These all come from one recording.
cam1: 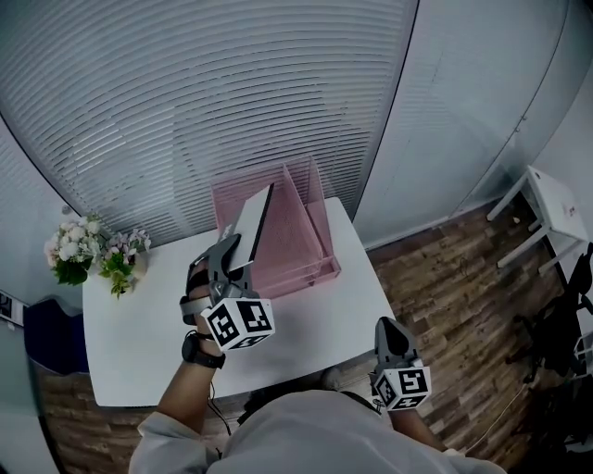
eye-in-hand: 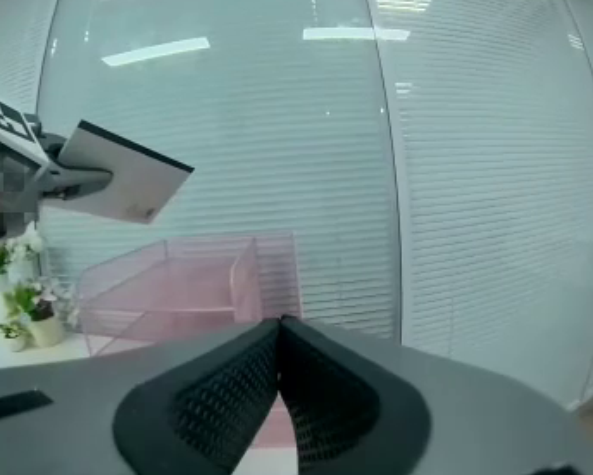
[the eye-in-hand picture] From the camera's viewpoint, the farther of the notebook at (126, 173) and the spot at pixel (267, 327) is the notebook at (126, 173).
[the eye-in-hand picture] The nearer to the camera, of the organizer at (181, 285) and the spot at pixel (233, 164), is the organizer at (181, 285).
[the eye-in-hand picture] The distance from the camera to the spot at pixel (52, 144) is 8.8 inches.
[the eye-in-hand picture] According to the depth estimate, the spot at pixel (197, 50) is 22.5 inches from the camera.
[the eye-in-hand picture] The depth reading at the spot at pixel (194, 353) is 3.4 inches.
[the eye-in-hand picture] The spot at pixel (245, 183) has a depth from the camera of 24.8 inches.
